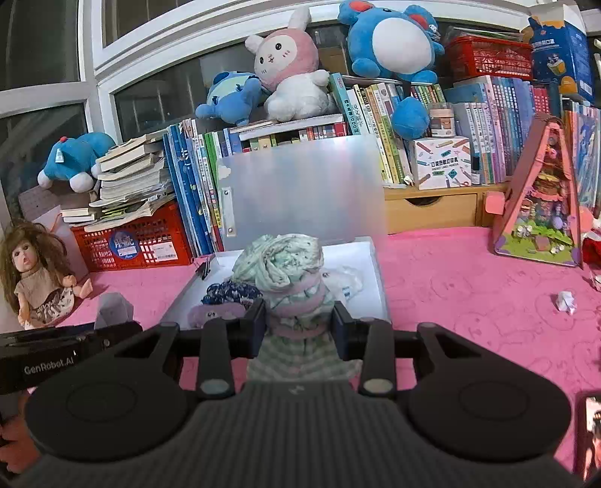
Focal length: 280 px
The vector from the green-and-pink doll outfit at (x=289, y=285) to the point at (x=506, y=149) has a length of 0.603 m.
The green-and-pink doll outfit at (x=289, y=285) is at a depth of 0.120 m.
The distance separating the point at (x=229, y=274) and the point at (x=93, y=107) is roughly 0.761 m.
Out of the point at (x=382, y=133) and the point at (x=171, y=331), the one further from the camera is the point at (x=382, y=133).
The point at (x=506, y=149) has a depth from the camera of 0.455 m.
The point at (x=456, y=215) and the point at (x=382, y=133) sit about 0.224 m from each other.
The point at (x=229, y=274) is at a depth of 0.486 m.
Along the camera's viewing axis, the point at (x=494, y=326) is 0.268 m out.
